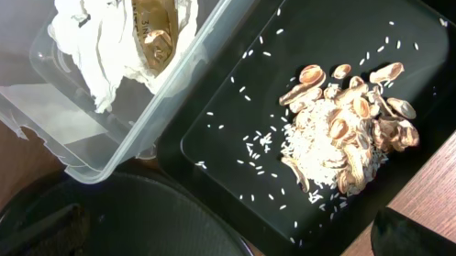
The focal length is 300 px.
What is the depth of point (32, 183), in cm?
34.4
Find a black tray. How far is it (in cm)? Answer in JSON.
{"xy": [339, 5], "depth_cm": 27.1}
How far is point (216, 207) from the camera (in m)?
0.290
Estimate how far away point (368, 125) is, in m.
0.265
